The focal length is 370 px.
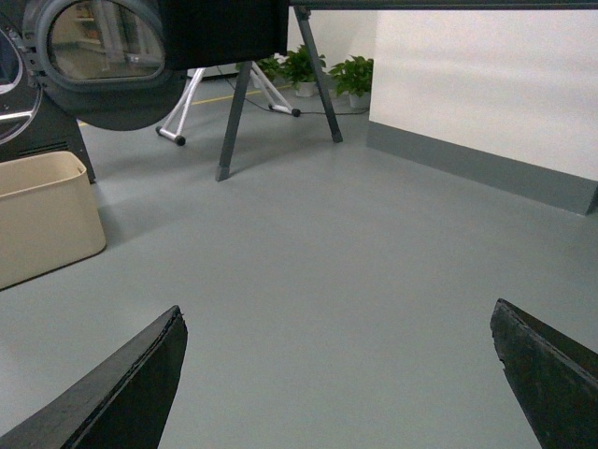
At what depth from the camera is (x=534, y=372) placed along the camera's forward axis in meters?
0.083

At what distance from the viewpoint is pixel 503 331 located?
3.66 inches

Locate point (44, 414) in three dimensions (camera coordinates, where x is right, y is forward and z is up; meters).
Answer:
(-0.044, 0.064, -0.032)

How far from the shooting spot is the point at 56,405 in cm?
6.6

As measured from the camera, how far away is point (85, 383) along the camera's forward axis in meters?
0.070

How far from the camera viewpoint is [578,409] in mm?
72

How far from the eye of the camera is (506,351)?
91 mm

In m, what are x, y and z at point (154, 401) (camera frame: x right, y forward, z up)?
(-0.032, 0.082, -0.038)

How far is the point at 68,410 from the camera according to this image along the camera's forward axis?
0.064 m

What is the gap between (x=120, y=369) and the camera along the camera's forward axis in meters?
0.073

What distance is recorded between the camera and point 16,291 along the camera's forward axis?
91.3 centimetres

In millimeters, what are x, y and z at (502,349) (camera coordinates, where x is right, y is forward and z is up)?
(53, 96, -31)
